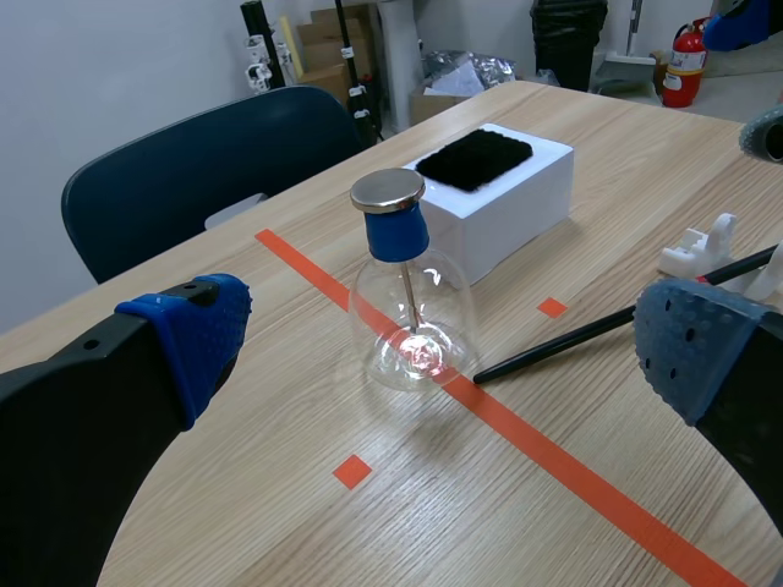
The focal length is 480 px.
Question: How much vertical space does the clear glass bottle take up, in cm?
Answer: approximately 15.4 cm

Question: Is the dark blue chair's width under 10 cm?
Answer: nope

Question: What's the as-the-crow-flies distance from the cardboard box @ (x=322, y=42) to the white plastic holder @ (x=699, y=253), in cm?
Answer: approximately 229.1 cm

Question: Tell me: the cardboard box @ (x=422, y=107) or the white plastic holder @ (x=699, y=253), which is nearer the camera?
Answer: the white plastic holder

